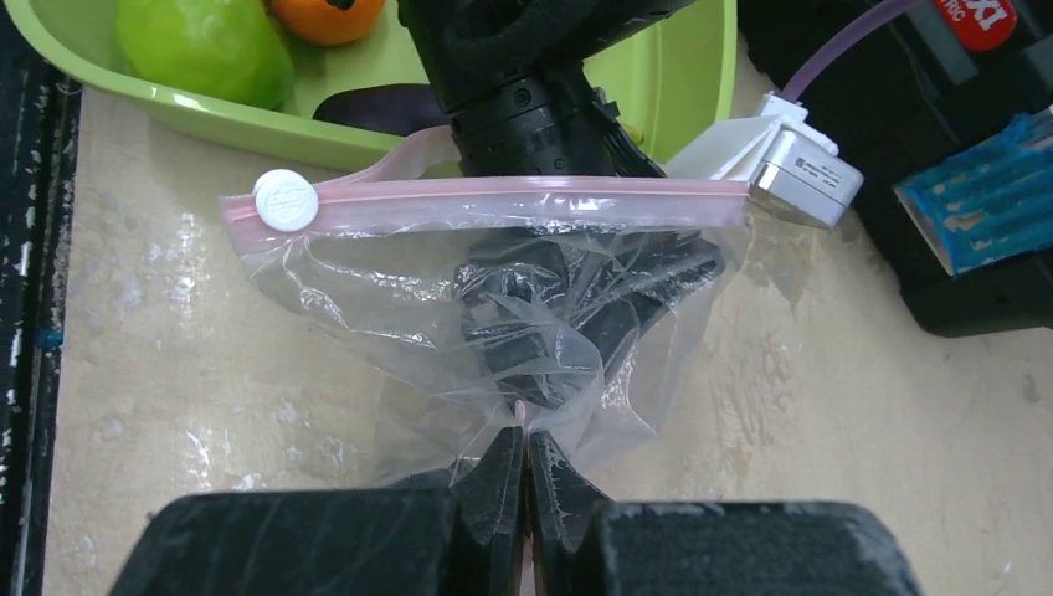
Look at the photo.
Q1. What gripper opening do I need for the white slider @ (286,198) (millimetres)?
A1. That'd be about 18 mm.

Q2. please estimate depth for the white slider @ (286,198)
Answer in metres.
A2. Roughly 0.14 m.

